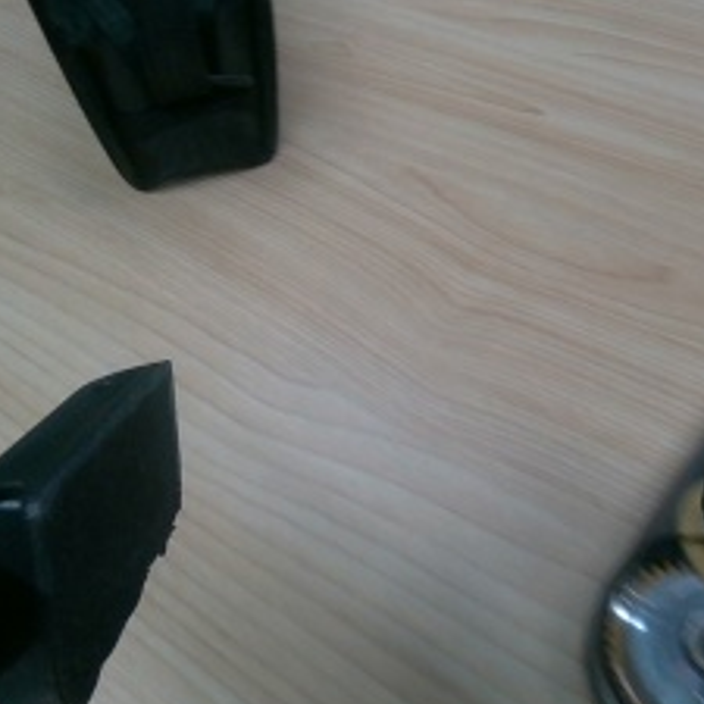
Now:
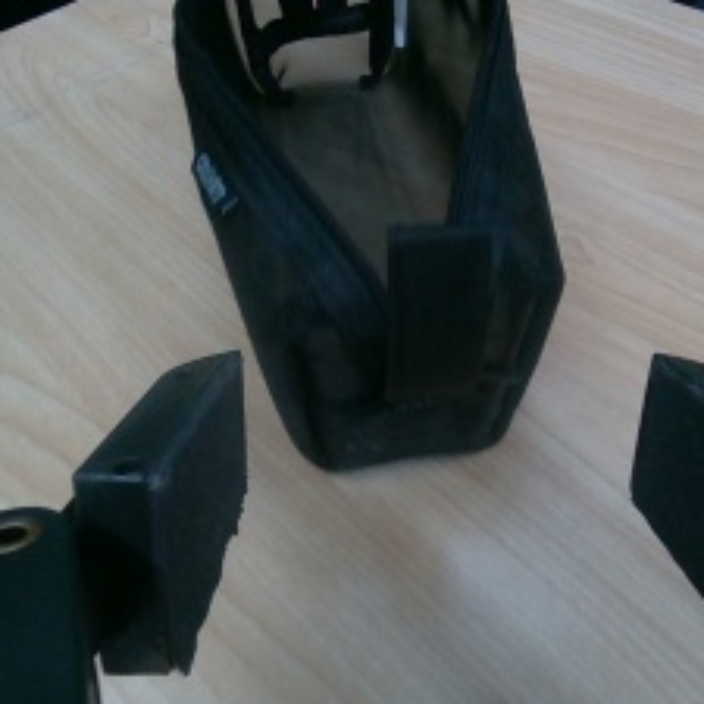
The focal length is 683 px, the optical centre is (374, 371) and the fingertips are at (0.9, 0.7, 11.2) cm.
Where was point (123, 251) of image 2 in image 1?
out of view
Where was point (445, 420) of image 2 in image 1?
[220, 140]
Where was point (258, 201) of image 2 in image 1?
out of view
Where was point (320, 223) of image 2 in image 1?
out of view
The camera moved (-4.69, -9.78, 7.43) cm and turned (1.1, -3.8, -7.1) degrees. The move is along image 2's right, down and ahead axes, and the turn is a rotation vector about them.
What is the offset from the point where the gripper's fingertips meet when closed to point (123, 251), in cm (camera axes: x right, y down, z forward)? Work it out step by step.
Same point in image 1: out of view, so can't triangulate
Depth by eye ≈ 24.2 cm
Right of the camera = (x - centre x) · depth / focal length = (123 - 374) · 24.2 / 683 = -8.9 cm
Down from the camera = (y - centre y) · depth / focal length = (251 - 371) · 24.2 / 683 = -4.3 cm
Offset = (right, down, depth) - fingertips = (-8.9, -4.3, 24.2) - (0.9, 0.7, 11.2) = (-9.8, -5.0, 13.0) cm
Would closing now pinch that exact spot? no
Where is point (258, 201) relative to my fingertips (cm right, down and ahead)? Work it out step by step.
Same point in image 1: out of view, so can't triangulate
Depth by eye ≈ 14.5 cm
Right of the camera = (x - centre x) · depth / focal length = (258 - 374) · 14.5 / 683 = -2.5 cm
Down from the camera = (y - centre y) · depth / focal length = (201 - 371) · 14.5 / 683 = -3.6 cm
Offset = (right, down, depth) - fingertips = (-2.5, -3.6, 14.5) - (0.9, 0.7, 11.2) = (-3.4, -4.3, 3.3) cm
Would closing now pinch that exact spot? no
